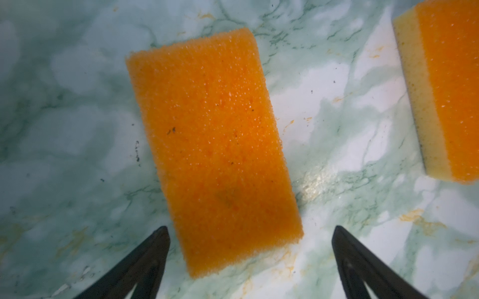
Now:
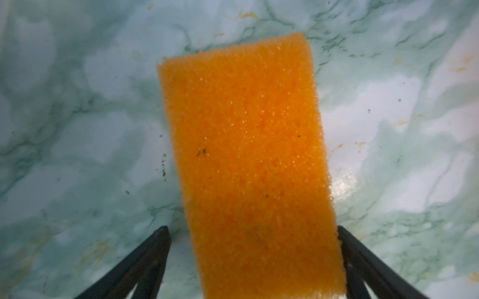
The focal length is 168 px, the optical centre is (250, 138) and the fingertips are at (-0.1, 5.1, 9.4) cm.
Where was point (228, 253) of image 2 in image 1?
[202, 216]
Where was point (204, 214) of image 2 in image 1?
[178, 184]
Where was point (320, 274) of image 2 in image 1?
[281, 222]
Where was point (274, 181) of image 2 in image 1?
[236, 149]
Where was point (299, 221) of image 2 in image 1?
[259, 180]
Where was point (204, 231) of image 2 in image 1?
[180, 199]
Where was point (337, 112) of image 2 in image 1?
[287, 94]
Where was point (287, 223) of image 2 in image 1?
[250, 183]
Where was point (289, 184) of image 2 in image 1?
[249, 150]
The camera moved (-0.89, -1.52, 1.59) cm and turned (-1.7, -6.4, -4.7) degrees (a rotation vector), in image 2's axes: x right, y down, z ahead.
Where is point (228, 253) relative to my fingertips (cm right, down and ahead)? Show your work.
In image 1: (202, 216)
Lens distortion: small
Without the rotation = (202, 216) rotated by (1.7, 6.4, 4.7) degrees = (216, 205)
Parallax in y = 205 - 253 = -48 px
Pixels from centre = 205 - 138 = 67 px
Depth = (focal length * move down - pixels from centre * move ahead) / parallax = (168 * (-1.52) - 67 * 1.59) / (-48) = (-255.36 - 106.53) / (-48) = -361.89 / (-48) = 7.5 cm
Right of the camera ~ -1.0 cm
Down from the camera ~ 4.8 cm
Offset = (right, down, depth) - fingertips = (-1.0, 4.8, 7.5) - (-0.1, 5.1, 9.4) = (-0.9, -0.3, -1.9) cm
Is that point where the fingertips would close? maybe
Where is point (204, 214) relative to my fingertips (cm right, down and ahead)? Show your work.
In image 1: (178, 184)
Lens distortion: small
Without the rotation = (178, 184) rotated by (1.7, 6.4, 4.7) degrees = (197, 172)
Parallax in y = 172 - 214 = -42 px
Pixels from centre = 172 - 138 = 34 px
Depth = (focal length * move down - pixels from centre * move ahead) / parallax = (168 * (-1.52) - 34 * 1.59) / (-42) = (-255.36 - 54.06) / (-42) = -309.42 / (-42) = 7.4 cm
Right of the camera ~ -2.0 cm
Down from the camera ~ 3.1 cm
Offset = (right, down, depth) - fingertips = (-2.0, 3.1, 7.4) - (-0.1, 5.1, 9.4) = (-1.9, -2.0, -2.0) cm
Is that point where the fingertips would close? no
